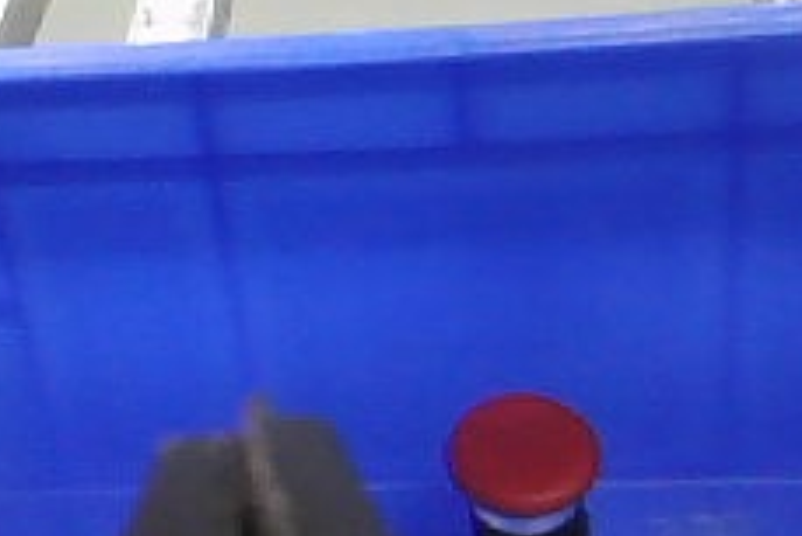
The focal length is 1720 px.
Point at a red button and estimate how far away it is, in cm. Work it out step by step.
Location: (523, 450)
Edge pixels: (450, 455), (600, 455)
Size in pixels = 600 - 450 = 150 px
Real size ≈ 3.8 cm
Depth = focal length * real size / size in pixels = 1720 * 3.8 / 150 = 43.6 cm
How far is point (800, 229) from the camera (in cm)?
46.3
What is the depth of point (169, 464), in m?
0.107
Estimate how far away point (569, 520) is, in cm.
43.8
